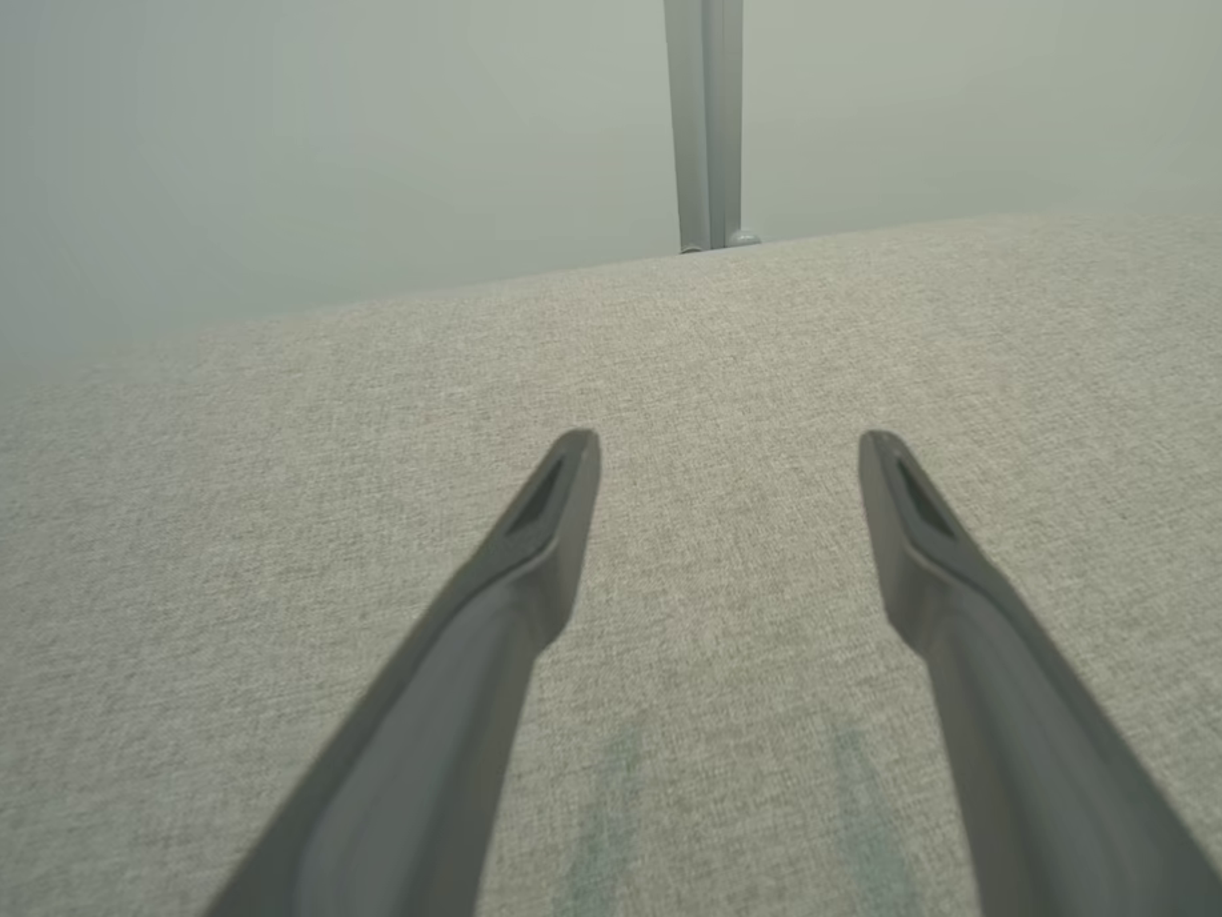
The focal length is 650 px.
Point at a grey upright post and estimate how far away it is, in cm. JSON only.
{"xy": [705, 103], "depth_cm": 60.6}
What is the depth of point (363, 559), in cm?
18.4
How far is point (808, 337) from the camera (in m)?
0.268
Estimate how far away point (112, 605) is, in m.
0.173
